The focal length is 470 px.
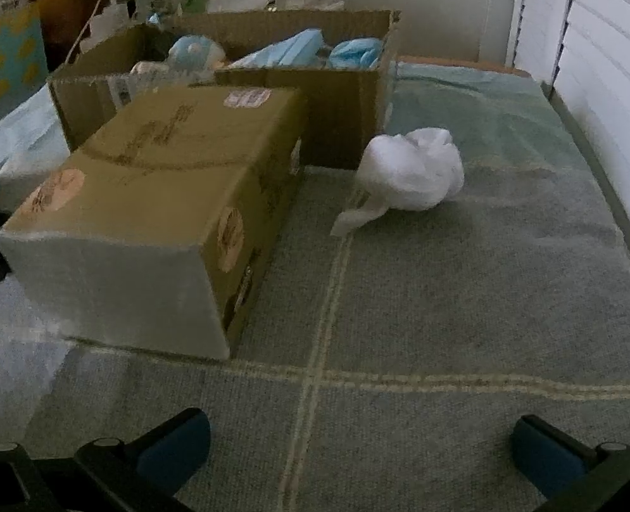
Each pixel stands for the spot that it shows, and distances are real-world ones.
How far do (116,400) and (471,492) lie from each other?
0.133 metres

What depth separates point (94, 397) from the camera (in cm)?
16.6

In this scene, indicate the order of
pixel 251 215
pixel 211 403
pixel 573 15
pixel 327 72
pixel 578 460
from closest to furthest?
pixel 578 460, pixel 211 403, pixel 251 215, pixel 327 72, pixel 573 15

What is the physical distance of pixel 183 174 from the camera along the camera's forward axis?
169 mm

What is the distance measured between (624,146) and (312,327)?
0.785 feet

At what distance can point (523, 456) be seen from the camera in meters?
0.119

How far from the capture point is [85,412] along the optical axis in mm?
161

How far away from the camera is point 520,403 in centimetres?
15.2

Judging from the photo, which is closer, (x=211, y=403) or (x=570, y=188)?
(x=211, y=403)

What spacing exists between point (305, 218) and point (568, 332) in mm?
137

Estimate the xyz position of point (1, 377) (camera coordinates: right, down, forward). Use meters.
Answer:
(-0.146, 0.050, 0.176)

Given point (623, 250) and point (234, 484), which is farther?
point (623, 250)

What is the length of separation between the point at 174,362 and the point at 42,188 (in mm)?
93

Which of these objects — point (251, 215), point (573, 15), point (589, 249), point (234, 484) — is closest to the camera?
point (234, 484)

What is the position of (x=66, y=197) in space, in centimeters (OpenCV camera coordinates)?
(-9.7, -2.5, 16.5)

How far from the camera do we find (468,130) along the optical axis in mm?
303

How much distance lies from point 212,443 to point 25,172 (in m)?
0.296

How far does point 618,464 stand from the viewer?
6.9 cm

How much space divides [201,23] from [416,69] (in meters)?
0.192

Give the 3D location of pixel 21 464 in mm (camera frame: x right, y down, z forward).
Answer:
(-58, 37, 71)

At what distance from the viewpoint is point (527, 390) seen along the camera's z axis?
15.6 centimetres

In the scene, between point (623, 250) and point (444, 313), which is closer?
point (444, 313)

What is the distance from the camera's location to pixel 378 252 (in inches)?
8.51
